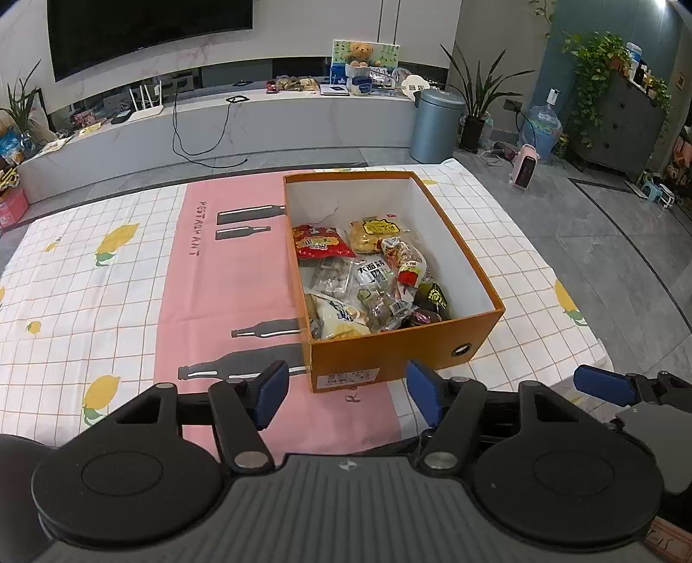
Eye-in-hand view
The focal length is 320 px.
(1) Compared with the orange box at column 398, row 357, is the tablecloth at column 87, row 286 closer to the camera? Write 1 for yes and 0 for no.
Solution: 0
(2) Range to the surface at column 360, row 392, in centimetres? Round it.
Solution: 36 centimetres.
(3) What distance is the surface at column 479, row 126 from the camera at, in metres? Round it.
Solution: 1.66 metres.
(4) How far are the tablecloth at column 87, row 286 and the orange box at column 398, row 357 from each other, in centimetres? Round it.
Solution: 51 centimetres.
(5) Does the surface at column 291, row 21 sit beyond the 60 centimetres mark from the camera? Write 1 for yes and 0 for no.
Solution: 1
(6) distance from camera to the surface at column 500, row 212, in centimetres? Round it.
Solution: 64 centimetres.
